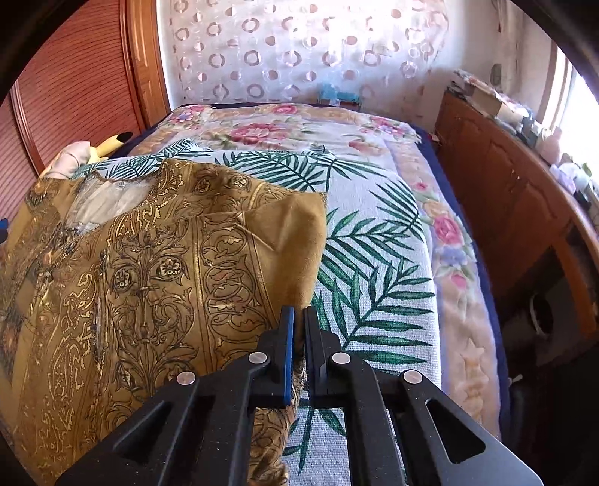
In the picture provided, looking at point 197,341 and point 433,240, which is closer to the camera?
point 197,341

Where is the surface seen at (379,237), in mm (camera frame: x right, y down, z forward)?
(62, -13, 169)

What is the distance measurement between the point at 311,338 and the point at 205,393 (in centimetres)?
4.8

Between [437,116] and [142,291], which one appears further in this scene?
[437,116]

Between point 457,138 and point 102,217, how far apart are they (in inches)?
71.92

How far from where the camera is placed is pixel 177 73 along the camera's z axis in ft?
4.52

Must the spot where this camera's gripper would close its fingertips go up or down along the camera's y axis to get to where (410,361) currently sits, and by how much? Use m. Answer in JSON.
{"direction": "down", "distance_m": 0.026}

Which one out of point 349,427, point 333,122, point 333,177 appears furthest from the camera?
point 333,122

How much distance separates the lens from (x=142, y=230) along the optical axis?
0.532 ft

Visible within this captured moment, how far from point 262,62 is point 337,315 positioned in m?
1.99

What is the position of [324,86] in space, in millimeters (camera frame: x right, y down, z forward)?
(209, -1309, 1442)

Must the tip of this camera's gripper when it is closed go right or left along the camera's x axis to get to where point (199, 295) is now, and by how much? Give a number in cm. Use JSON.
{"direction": "left", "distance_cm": 6.1}

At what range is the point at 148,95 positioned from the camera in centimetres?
130.5

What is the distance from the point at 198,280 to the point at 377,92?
1.92 meters

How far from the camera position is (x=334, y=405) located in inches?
2.55

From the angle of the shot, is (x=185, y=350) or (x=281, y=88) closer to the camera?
(x=185, y=350)

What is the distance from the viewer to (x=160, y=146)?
0.81 metres

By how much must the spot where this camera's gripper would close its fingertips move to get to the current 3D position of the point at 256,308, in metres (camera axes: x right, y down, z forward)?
(-0.025, -0.005, 0.002)

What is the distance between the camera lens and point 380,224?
0.581 feet

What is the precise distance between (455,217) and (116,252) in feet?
2.60

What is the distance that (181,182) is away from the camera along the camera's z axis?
7.65 inches

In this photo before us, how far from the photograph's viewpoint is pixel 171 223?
0.17 meters

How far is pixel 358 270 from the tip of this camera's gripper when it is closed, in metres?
0.05

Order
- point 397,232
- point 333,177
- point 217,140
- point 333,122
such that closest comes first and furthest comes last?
point 397,232, point 333,177, point 217,140, point 333,122

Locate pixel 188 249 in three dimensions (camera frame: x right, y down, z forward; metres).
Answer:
(-0.077, -0.003, 0.148)

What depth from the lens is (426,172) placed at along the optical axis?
738 millimetres

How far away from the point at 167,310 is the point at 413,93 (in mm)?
2023
